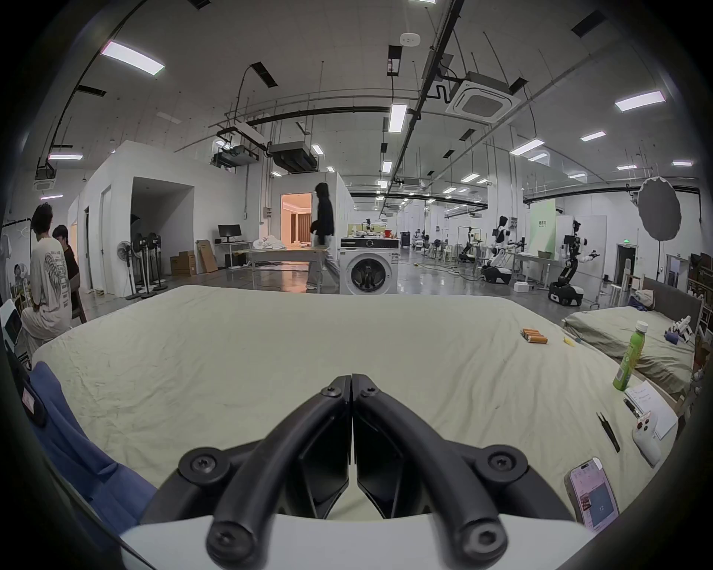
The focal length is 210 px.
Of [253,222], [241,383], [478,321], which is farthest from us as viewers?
[253,222]

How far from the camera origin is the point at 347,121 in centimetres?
595.1

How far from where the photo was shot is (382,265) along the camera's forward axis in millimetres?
2037

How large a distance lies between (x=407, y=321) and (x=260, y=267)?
5886 millimetres

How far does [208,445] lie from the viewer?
204mm

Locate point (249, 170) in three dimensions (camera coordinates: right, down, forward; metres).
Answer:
(-3.494, -3.736, 5.648)

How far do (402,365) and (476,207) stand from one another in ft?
27.609

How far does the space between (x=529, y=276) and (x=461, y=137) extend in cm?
579.2

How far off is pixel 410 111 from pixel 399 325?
15.420 feet

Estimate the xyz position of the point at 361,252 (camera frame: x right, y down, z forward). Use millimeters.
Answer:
(45, -316, 2015)

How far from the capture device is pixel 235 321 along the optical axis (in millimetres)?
657

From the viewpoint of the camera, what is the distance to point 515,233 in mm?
5506

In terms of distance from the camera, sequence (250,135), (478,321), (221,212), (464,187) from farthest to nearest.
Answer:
(464,187), (221,212), (250,135), (478,321)

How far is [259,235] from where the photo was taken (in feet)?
20.202

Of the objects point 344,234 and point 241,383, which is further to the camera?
point 344,234

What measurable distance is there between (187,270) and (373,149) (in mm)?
7875

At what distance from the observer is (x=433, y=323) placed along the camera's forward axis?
0.692 m

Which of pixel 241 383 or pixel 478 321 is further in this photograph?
pixel 478 321

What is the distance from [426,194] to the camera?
7410mm

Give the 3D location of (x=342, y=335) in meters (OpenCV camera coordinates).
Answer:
(-0.041, 0.145, 0.602)

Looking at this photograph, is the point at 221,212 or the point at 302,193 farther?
the point at 302,193

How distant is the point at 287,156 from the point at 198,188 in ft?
8.638

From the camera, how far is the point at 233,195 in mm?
5549
